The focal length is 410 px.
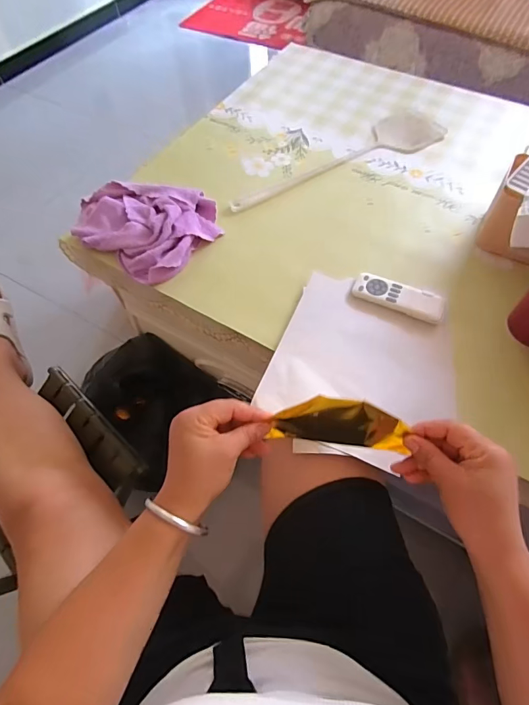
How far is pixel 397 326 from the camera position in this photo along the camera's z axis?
0.569 metres

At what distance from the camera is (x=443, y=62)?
119.8cm

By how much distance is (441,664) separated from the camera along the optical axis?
0.438m

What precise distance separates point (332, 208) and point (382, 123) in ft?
0.863

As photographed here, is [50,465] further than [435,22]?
No

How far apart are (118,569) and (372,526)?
0.987ft

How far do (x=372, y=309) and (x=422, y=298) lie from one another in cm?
7.2

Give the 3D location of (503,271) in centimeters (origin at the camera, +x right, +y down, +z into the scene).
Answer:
(35.4, -12.0, 61.2)

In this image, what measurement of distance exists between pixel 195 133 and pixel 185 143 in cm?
4.0

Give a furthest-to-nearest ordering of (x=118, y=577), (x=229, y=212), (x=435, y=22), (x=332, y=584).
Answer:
(x=435, y=22) > (x=229, y=212) > (x=332, y=584) > (x=118, y=577)

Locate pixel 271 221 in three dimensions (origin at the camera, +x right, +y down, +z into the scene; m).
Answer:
(0.011, -0.217, 0.684)

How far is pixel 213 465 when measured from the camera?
37.5cm

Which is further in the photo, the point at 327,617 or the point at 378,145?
the point at 378,145

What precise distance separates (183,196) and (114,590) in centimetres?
55.9

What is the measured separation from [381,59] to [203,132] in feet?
2.650

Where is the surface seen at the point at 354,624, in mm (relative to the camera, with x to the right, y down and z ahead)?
(102, 308, 467)

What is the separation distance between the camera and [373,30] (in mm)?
1239

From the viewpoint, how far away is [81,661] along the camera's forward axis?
0.313 m

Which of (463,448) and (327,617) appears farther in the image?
(327,617)

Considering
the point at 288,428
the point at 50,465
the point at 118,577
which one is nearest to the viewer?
the point at 118,577

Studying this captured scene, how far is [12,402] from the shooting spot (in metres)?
0.680

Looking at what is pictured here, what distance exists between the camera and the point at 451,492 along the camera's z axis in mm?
357

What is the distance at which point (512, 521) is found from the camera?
34.0 cm
